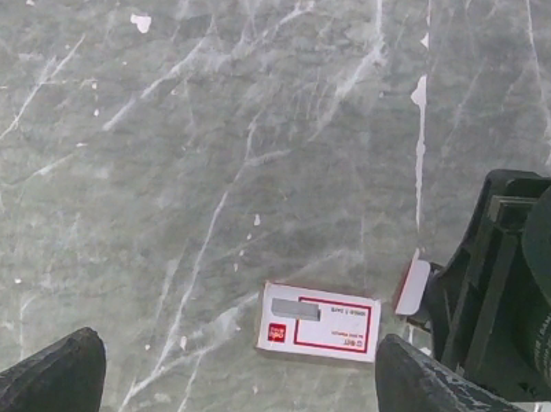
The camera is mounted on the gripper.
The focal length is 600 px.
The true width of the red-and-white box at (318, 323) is 3.6 centimeters.
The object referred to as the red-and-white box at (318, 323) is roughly 6.8 centimeters long.
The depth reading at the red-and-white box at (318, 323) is 33.5 centimeters.
